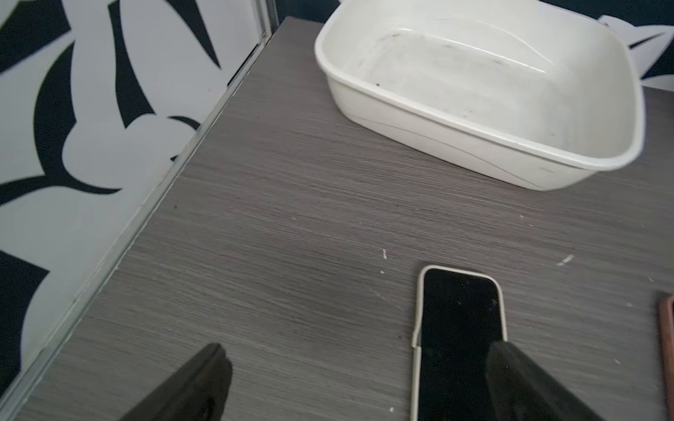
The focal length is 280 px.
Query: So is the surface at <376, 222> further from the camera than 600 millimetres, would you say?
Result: no
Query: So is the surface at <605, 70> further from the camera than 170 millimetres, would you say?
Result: yes
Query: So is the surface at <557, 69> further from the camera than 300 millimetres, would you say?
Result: yes
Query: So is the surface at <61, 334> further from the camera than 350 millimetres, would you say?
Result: no
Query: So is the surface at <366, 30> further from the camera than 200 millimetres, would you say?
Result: yes
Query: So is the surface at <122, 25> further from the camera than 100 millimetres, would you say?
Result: yes
